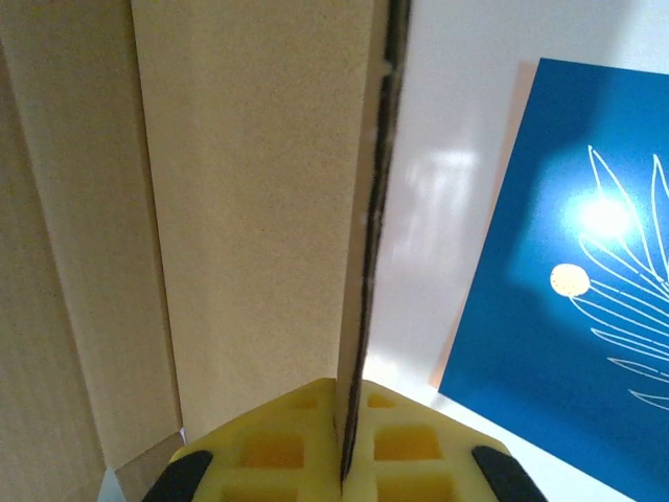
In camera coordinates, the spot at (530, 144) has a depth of 37.7 cm.
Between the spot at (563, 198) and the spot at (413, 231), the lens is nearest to the spot at (563, 198).
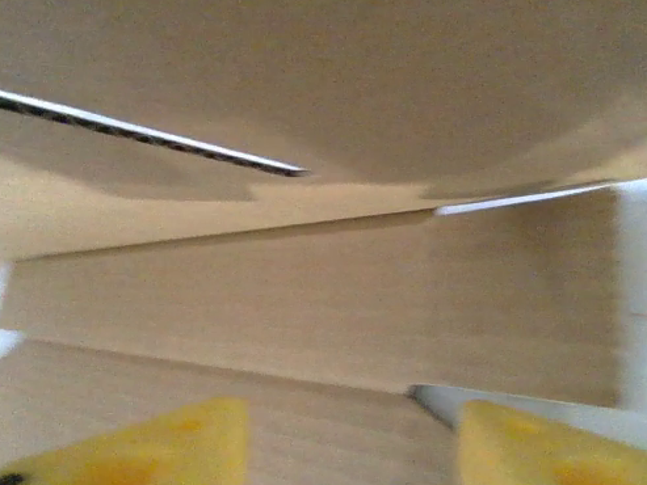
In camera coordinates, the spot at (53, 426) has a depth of 25.5 cm.
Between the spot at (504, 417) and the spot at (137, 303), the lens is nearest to the spot at (504, 417).
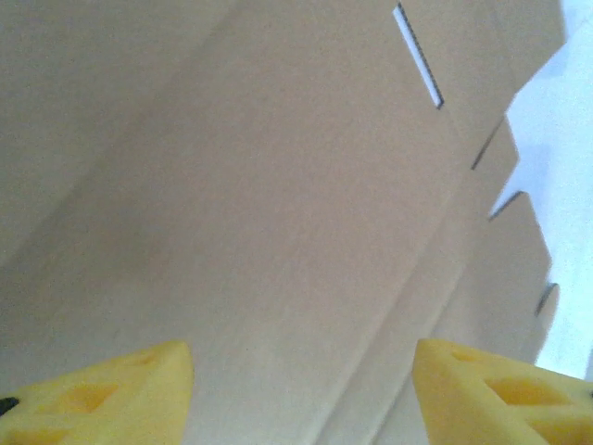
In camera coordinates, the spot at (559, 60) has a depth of 26.9 cm.
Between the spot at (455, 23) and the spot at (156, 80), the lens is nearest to the spot at (156, 80).
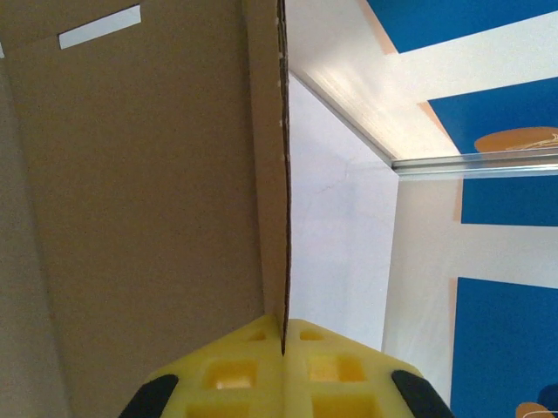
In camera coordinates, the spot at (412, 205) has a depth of 78.3 cm.
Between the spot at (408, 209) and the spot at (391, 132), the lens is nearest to the spot at (391, 132).
